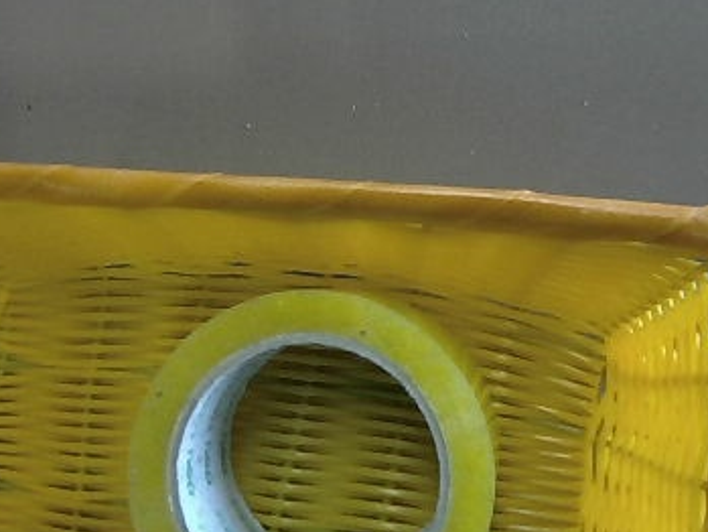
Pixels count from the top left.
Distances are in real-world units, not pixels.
As the crow flies, pixel (x=593, y=376) to pixel (x=155, y=461) is fourteen centimetres.
The range from the camera to pixel (x=504, y=216) is twenty-five centimetres.
The distance from the camera to pixel (x=593, y=376) is thirty centimetres.
Between pixel (x=21, y=167) and pixel (x=128, y=120), the object deeper in the scene is pixel (x=128, y=120).
Between pixel (x=7, y=384) and pixel (x=155, y=461), the more distant from the lens is pixel (x=7, y=384).
The picture puts pixel (x=147, y=94) at a depth of thirty-four centimetres.
The 3D distance between pixel (x=147, y=94) and pixel (x=21, y=167) comes to eight centimetres.
